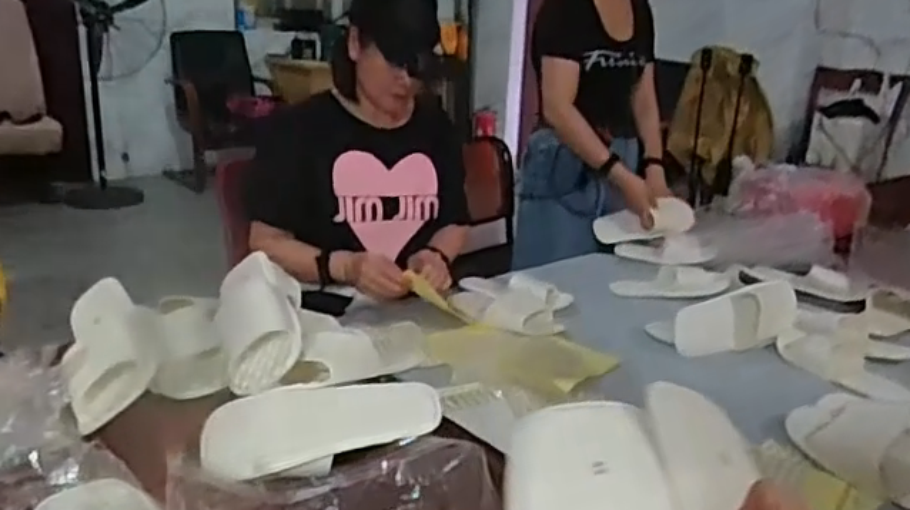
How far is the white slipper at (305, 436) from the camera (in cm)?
80.3
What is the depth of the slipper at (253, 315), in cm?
93.5
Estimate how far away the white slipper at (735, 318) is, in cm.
141.4
